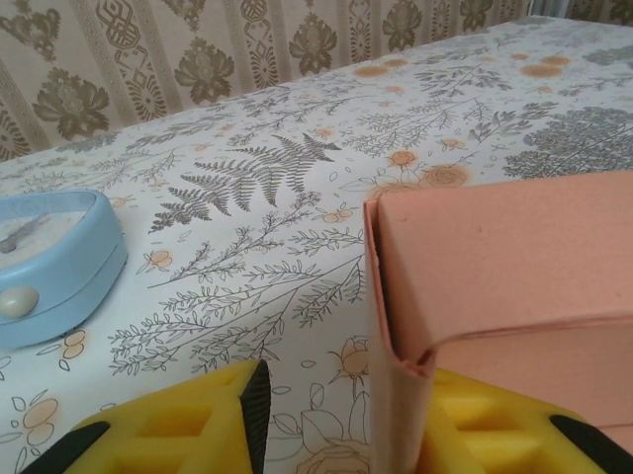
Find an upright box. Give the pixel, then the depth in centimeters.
495,257, 6.2 cm
